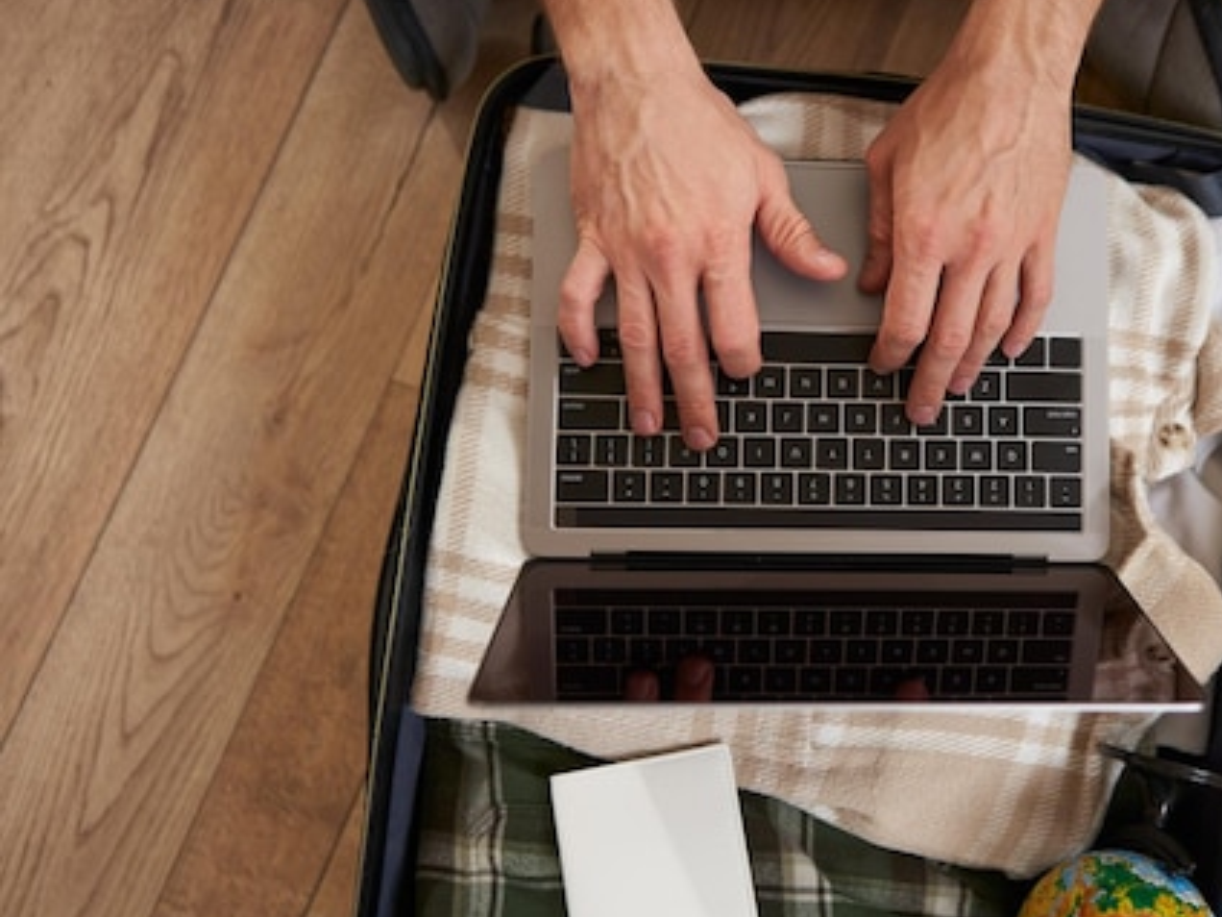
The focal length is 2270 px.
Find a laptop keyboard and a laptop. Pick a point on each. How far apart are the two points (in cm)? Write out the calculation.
Laptop keyboard: pixel (831, 448), depth: about 118.8 cm
Laptop: pixel (828, 506), depth: about 118.6 cm
Gap across the image: about 3.0 cm
Depth gap = 118.8 - 118.6 = 0.2 cm
Straight-line distance = sqrt(gap across the image^2 + depth gap^2) = sqrt(3.0^2 + 0.2^2) = 3.0 cm
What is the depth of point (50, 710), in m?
1.409
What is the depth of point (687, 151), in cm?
114.4
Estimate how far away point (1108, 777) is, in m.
1.259
